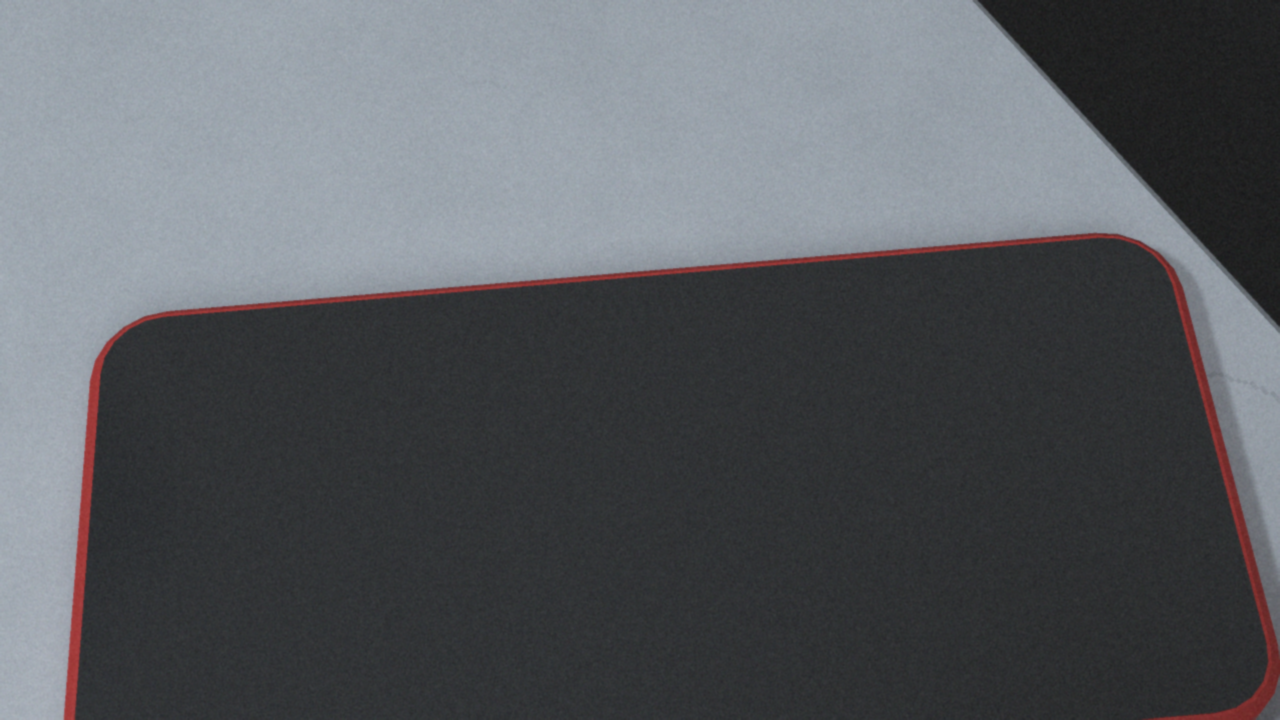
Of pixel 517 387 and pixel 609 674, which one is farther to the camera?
pixel 517 387

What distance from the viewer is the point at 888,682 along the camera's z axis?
24.1 cm

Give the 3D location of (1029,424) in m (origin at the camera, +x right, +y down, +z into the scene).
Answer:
(0.054, 0.009, 0.259)

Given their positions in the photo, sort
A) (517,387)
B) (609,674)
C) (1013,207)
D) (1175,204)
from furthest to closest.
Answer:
(1175,204), (1013,207), (517,387), (609,674)

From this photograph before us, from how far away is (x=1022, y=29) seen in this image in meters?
1.015

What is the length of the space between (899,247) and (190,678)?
122mm

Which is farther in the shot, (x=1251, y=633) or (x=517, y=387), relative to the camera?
(x=517, y=387)

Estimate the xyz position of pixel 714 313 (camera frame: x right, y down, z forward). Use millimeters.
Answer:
(11, -7, 270)

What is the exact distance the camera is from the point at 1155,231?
28.4 centimetres

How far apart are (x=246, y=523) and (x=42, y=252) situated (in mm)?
64

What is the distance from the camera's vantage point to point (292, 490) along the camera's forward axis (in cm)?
25.8

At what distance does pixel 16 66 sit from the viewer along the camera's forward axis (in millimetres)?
308

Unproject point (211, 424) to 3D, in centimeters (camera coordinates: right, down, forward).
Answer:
(-6.1, 0.9, 26.4)

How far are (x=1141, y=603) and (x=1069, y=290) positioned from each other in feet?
0.161

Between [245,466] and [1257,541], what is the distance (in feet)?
0.464

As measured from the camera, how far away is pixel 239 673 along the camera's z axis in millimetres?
245

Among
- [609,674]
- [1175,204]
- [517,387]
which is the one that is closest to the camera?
[609,674]

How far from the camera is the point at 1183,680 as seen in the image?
24.0 cm

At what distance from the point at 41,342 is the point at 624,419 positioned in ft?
0.299

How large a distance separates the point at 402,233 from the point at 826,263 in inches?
2.61

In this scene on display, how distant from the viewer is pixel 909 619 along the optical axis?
24.6 cm

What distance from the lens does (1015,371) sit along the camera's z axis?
0.264 metres

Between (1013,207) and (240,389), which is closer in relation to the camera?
(240,389)
